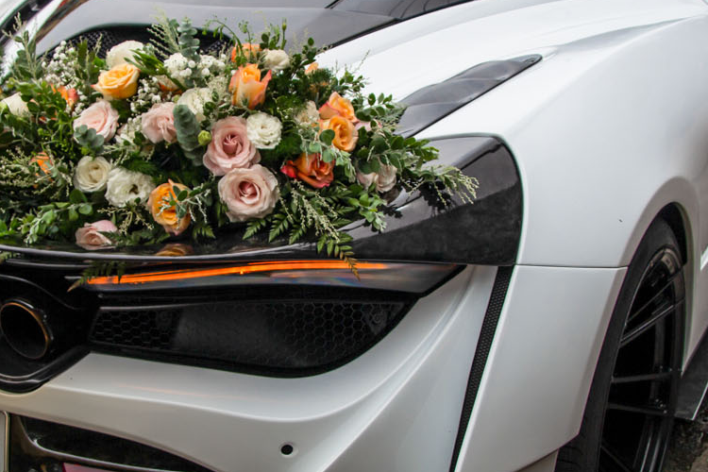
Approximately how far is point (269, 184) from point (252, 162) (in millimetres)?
52

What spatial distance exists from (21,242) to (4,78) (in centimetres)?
66

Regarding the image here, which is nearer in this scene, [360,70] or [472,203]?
[472,203]

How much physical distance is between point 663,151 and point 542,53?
1.07 ft

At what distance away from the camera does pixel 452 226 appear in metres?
1.96

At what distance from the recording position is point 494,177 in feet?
6.78

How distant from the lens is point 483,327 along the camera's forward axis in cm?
201

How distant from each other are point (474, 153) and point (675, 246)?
648 mm

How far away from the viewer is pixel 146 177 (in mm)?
1986

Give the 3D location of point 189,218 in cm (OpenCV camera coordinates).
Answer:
(-26, -3, 191)

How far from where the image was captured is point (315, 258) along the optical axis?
1.89 m

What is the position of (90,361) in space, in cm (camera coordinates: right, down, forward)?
(-45, 21, 203)

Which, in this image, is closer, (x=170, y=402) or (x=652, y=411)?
(x=170, y=402)

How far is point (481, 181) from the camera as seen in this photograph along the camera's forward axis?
2.04 metres

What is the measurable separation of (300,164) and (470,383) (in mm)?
452

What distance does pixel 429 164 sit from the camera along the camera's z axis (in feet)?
6.70

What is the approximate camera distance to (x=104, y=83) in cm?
208

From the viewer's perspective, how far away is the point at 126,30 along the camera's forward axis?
295cm

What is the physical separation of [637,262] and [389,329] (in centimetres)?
57

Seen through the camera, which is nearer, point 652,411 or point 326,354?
point 326,354

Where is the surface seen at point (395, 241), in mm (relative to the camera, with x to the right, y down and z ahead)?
(64, 8, 1913)
